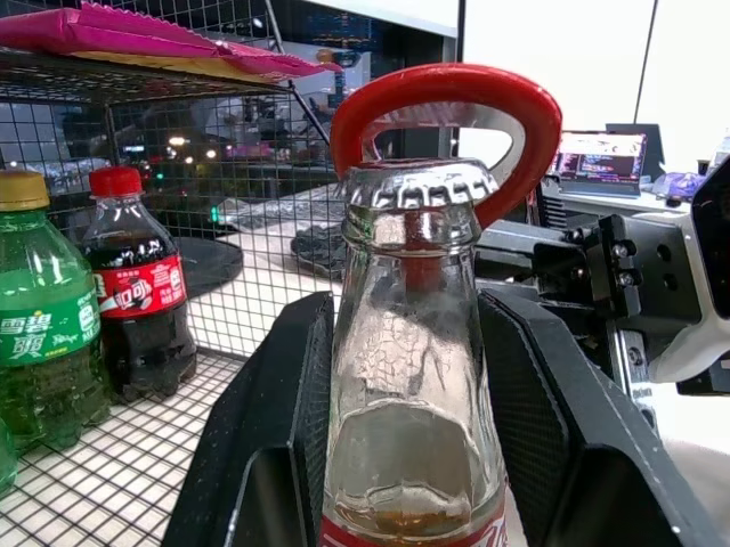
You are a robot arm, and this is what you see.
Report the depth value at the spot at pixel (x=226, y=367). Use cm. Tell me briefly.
The camera is separated from the spot at pixel (x=226, y=367) by 35.5 cm.

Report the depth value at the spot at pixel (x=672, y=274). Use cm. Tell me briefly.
The camera is separated from the spot at pixel (x=672, y=274) by 14.4 cm.

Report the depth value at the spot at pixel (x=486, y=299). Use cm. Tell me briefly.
The camera is separated from the spot at pixel (x=486, y=299) by 10.5 cm.

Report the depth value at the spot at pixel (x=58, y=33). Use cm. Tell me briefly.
The camera is separated from the spot at pixel (x=58, y=33) by 14.1 cm.

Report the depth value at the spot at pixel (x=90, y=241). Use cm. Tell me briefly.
The camera is separated from the spot at pixel (x=90, y=241) by 27.8 cm.

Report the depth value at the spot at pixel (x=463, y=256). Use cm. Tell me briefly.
The camera is separated from the spot at pixel (x=463, y=256) by 9.0 cm.

